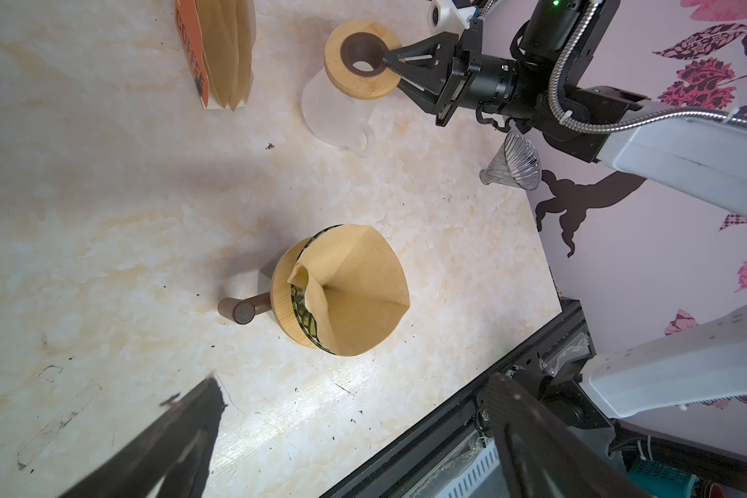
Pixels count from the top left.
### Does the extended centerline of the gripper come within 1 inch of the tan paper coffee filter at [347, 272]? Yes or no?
no

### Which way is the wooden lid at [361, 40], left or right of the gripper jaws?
right

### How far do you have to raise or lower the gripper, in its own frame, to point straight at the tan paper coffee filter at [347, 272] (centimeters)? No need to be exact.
6 down

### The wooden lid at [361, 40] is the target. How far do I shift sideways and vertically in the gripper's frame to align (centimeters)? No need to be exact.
1 right / 14 up

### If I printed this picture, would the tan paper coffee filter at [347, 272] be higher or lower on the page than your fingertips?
higher

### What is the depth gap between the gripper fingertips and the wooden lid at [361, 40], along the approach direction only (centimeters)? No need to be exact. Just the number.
34

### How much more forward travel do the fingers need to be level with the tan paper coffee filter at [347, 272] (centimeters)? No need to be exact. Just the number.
16

